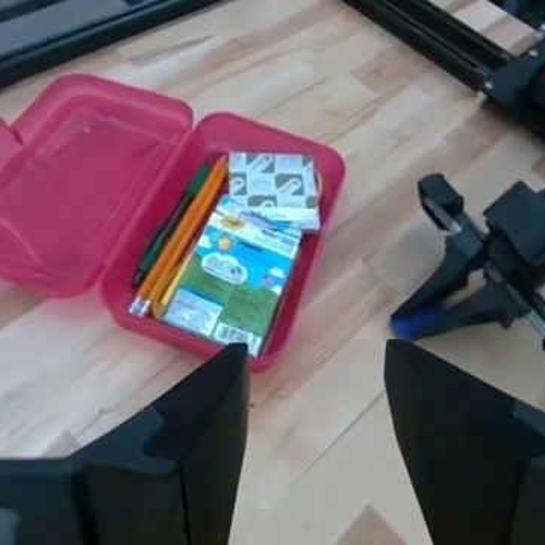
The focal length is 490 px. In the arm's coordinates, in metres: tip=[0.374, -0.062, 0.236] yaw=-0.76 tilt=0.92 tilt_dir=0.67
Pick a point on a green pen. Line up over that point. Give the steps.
Green pen: at (159, 241)
Where the gripper would land: (216, 504)
Error right in the picture ≈ -0.058 m
Error up in the picture ≈ 0.189 m
Picture right, in the arm's axes = (cos(yaw), sin(yaw)) = (cos(-0.76), sin(-0.76)) = (0.725, -0.689)
Picture up, in the arm's axes = (-sin(yaw), cos(yaw)) = (0.689, 0.725)
Move = error right × picture right + error up × picture up = -0.058 × (0.725, -0.689) + 0.189 × (0.689, 0.725) = (0.088, 0.177) m
Target = tip + move = (0.374, -0.062) + (0.088, 0.177) = (0.462, 0.115) m
Distance to move = √(0.088² + 0.177²) = 0.198 m
Lined up already (within 0.02 m)? 0.198 ≥ 0.02, so no
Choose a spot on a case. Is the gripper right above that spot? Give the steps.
Case: at (47, 217)
Where the gripper would land: (216, 504)
Error right in the picture ≈ -0.150 m
Error up in the picture ≈ 0.208 m
Picture right, in the arm's axes = (cos(yaw), sin(yaw)) = (cos(-0.76), sin(-0.76)) = (0.725, -0.689)
Picture up, in the arm's axes = (-sin(yaw), cos(yaw)) = (0.689, 0.725)
Move = error right × picture right + error up × picture up = -0.150 × (0.725, -0.689) + 0.208 × (0.689, 0.725) = (0.035, 0.254) m
Target = tip + move = (0.374, -0.062) + (0.035, 0.254) = (0.409, 0.192) m
Distance to move = √(0.035² + 0.254²) = 0.256 m
Lined up (within 0.02 m)? 0.256 ≥ 0.02, so no
